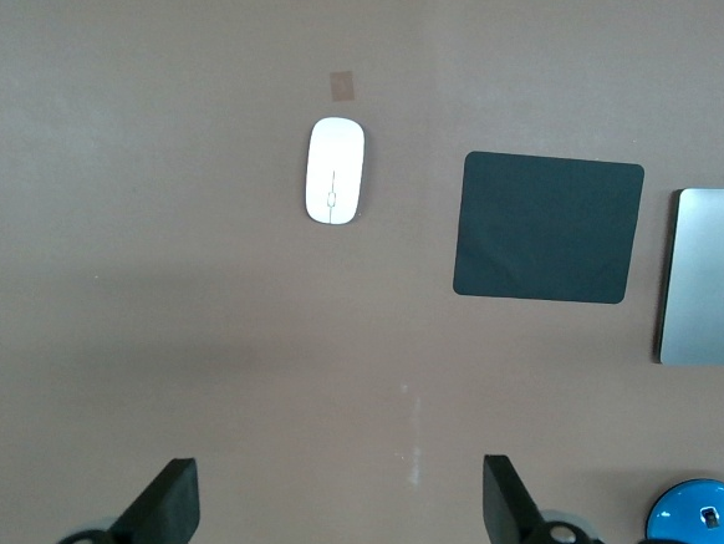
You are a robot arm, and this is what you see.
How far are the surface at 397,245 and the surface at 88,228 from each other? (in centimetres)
34.5
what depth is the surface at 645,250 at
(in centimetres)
55.7
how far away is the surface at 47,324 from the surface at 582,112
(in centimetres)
65.3
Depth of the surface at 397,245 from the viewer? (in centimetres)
55.2
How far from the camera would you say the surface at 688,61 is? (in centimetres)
52.4
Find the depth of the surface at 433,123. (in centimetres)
53.0
